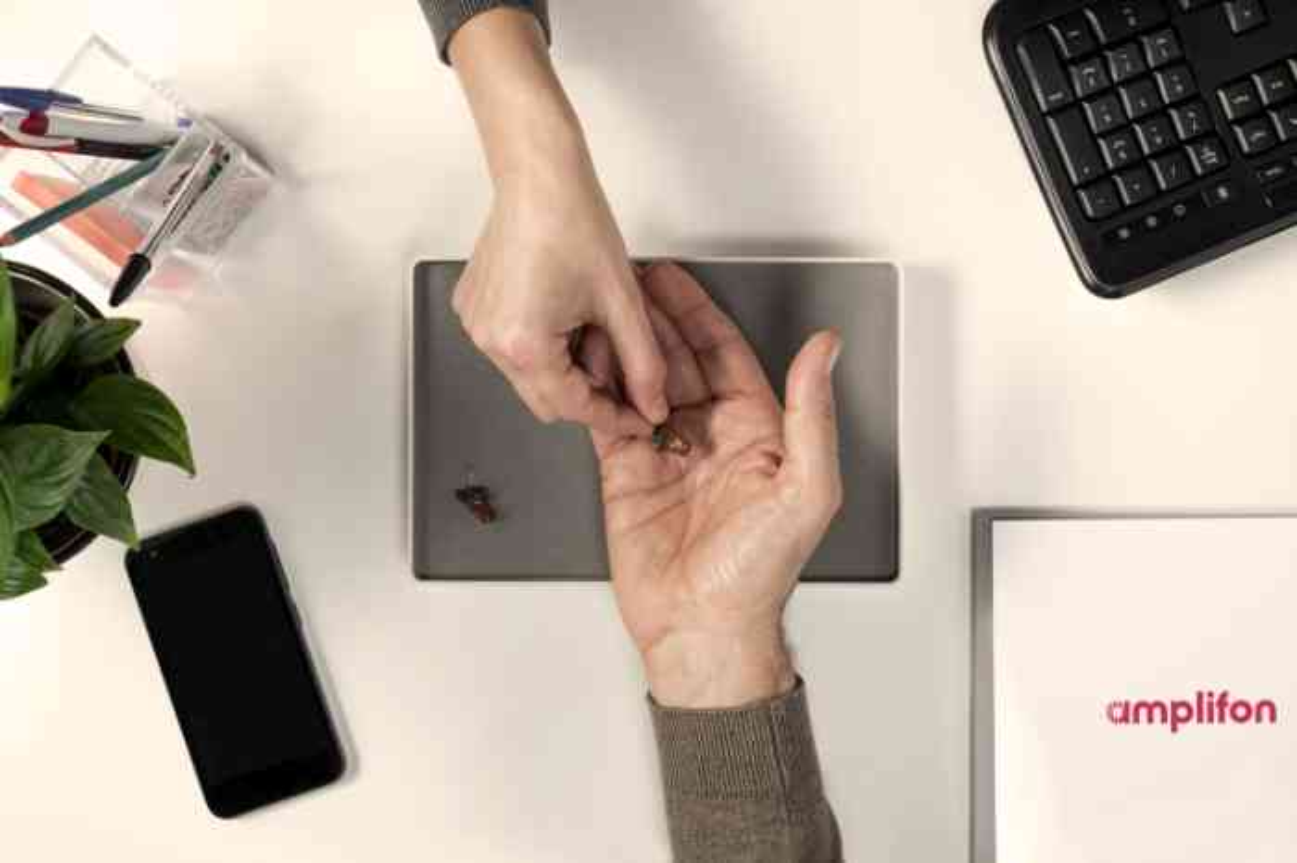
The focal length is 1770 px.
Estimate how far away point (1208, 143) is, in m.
0.82
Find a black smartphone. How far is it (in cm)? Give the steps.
Pixel: (234, 662)
Opposite edges: (189, 525), (282, 799)
Size in pixels = √((282 - 189)² + (799 - 525)²) = 289 px
Real size ≈ 14.1 cm
Depth = focal length · real size / size in pixels = 1770 · 14.1 / 289 = 86.4 cm
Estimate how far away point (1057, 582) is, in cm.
84.3
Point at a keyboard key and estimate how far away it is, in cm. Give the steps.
Pixel: (1044, 71)
Opposite edges: (1029, 34), (1058, 106)
Size in pixels = √((1058 - 1029)² + (106 - 34)²) = 78 px
Real size ≈ 3.6 cm
Depth = focal length · real size / size in pixels = 1770 · 3.6 / 78 = 81.7 cm
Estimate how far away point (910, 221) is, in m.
0.85
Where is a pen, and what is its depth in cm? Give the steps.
Pixel: (169, 221)
Opposite edges: (112, 304), (223, 147)
Size in pixels = √((223 - 112)² + (304 - 147)²) = 192 px
Real size ≈ 8.6 cm
Depth = focal length · real size / size in pixels = 1770 · 8.6 / 192 = 79.3 cm
